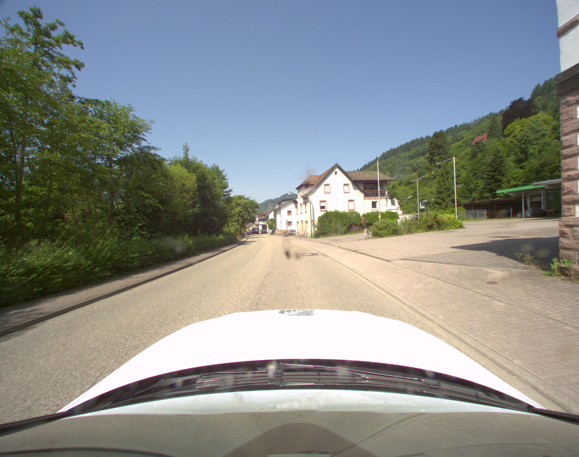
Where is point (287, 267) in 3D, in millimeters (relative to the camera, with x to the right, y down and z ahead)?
(-232, 1579, 8603)

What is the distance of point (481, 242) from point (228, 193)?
28.6 metres

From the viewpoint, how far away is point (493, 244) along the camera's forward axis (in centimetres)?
900

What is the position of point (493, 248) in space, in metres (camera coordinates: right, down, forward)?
(7.64, 0.80, 8.27)

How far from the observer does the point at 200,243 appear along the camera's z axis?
16.2m

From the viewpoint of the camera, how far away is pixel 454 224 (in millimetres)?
20793

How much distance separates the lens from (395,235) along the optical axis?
18.8 meters

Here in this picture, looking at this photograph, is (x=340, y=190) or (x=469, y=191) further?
(x=469, y=191)

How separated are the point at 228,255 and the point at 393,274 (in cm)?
1092

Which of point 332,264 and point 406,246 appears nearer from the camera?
point 332,264

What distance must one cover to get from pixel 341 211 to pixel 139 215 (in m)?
28.9

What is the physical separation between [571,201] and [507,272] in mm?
1794

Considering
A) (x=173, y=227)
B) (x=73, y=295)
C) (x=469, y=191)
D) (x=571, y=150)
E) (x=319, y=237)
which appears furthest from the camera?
(x=469, y=191)

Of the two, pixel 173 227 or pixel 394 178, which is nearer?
pixel 173 227

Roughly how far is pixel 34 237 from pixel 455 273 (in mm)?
13680

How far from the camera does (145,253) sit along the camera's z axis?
375 inches

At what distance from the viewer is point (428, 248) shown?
32.7 feet

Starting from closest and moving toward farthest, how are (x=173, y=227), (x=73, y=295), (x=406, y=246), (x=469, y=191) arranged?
(x=73, y=295) < (x=406, y=246) < (x=173, y=227) < (x=469, y=191)

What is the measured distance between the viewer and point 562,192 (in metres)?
4.31

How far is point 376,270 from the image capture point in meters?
7.20

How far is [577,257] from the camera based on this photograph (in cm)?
410

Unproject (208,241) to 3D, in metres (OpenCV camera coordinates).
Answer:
(-7.01, 1.13, 17.93)

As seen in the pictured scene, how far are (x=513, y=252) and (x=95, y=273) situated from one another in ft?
44.5
